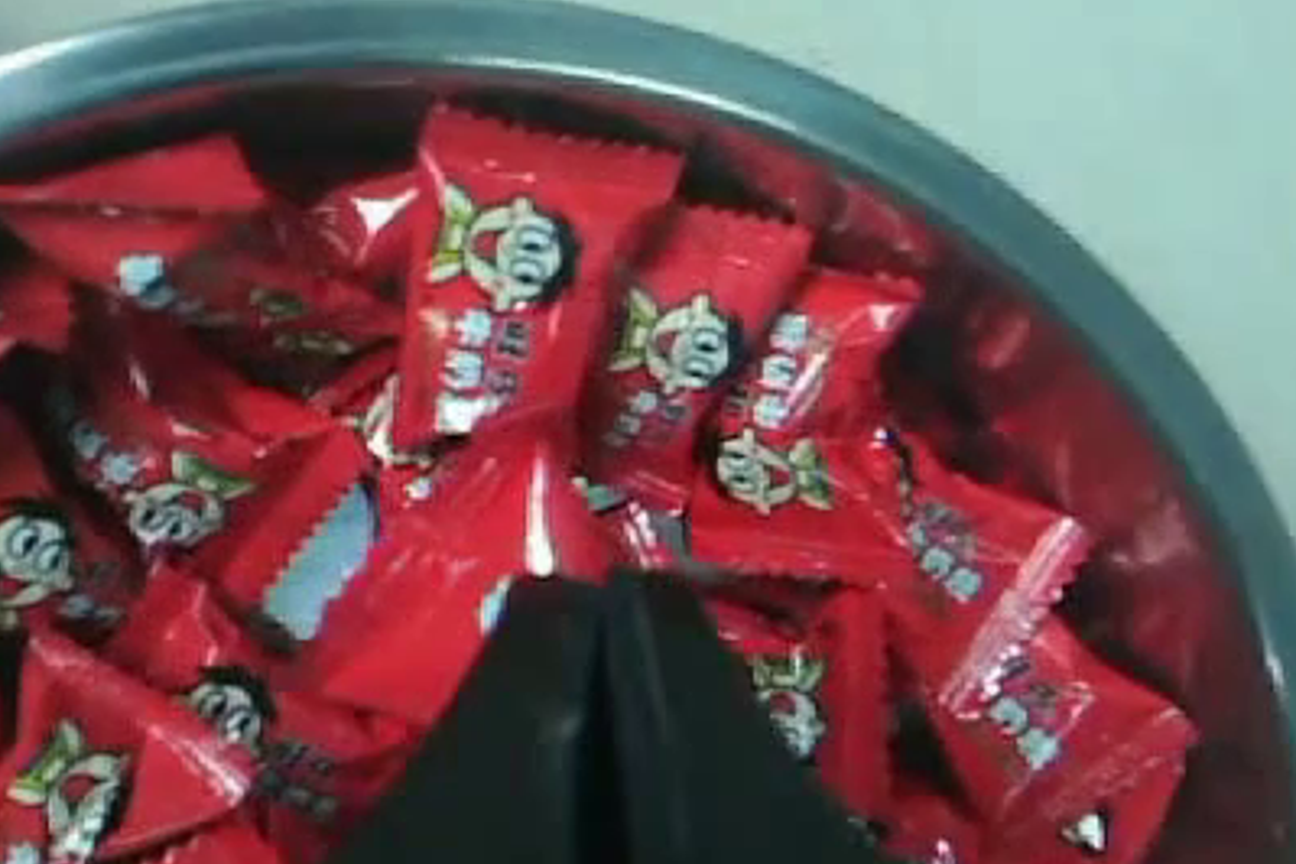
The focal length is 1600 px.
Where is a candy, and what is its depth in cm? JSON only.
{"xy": [531, 216], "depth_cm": 17.3}
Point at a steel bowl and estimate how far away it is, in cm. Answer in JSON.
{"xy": [1203, 602], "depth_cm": 19.9}
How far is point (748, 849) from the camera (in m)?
0.079
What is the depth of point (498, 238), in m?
0.173
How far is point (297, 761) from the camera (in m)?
0.187
